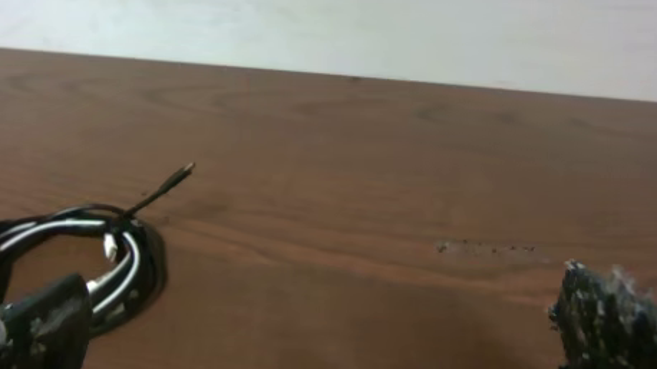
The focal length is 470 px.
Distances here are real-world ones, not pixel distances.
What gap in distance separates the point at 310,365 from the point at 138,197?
214 millimetres

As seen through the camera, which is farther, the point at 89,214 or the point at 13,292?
the point at 89,214

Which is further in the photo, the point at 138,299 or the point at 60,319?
the point at 138,299

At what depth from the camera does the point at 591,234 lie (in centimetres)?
36.7

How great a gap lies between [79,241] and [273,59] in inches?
14.00

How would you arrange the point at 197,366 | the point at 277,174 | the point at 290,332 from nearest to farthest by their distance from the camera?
the point at 197,366 → the point at 290,332 → the point at 277,174

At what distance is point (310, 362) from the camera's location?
0.899ft

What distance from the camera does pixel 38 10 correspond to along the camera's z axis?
0.632 m

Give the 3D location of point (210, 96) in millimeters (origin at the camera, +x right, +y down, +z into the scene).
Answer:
(-142, -105, 549)

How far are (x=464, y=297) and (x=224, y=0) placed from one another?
0.463 meters

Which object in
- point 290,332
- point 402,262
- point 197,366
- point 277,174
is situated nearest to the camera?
point 197,366

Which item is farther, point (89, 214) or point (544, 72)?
point (544, 72)

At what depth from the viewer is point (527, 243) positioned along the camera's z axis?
14.08 inches

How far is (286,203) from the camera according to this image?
392 millimetres

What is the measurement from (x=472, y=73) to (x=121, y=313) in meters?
0.474

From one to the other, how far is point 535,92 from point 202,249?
44.7 centimetres

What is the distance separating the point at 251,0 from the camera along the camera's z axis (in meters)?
0.571

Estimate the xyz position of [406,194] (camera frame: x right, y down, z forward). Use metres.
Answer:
(0.067, 0.008, 0.404)

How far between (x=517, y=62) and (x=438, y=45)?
9.6 centimetres

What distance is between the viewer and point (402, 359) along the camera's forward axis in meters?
0.277

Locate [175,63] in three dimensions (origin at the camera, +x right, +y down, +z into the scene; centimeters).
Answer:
(-21.3, -16.8, 63.1)

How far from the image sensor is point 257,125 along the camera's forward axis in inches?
19.52

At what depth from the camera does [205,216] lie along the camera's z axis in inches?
14.79
